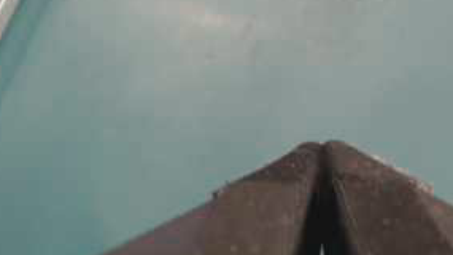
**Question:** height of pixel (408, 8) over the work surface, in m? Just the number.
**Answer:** 0.000

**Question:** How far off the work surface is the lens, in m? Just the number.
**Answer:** 0.258

